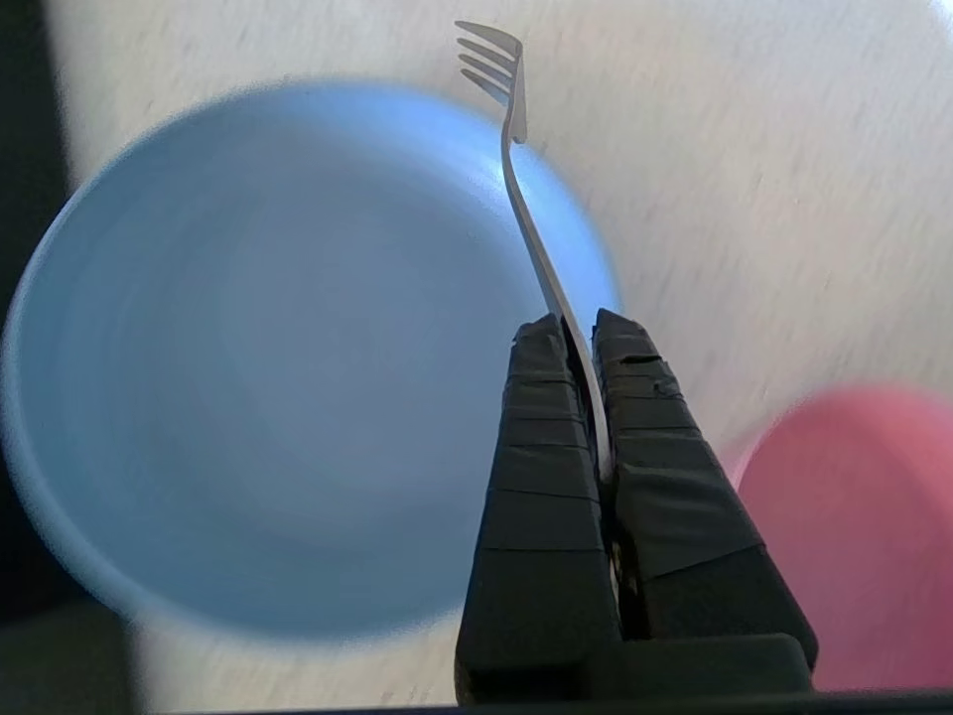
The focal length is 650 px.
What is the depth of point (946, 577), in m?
0.212
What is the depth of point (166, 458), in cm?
21.6
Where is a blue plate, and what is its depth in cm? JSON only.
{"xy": [243, 377], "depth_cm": 23.2}
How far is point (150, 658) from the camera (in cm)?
20.5
